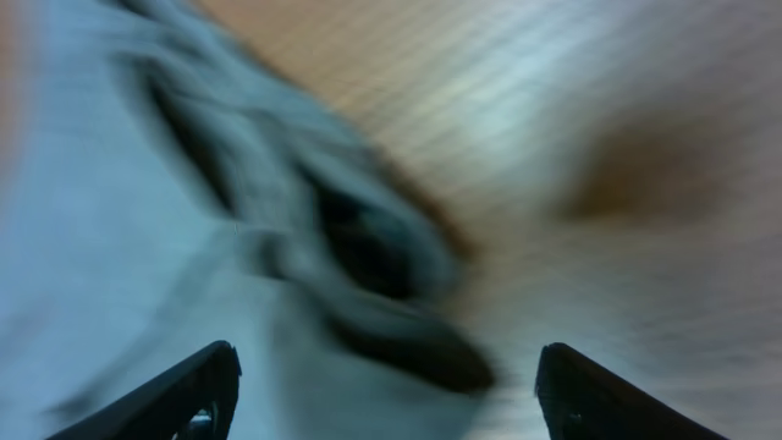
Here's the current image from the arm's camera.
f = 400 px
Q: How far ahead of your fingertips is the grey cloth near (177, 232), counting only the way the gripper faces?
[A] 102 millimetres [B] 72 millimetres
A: A
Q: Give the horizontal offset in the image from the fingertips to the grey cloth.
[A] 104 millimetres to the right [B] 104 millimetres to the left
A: B
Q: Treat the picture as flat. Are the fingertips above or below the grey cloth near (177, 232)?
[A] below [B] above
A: A
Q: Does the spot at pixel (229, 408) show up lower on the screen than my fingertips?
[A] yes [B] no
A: A
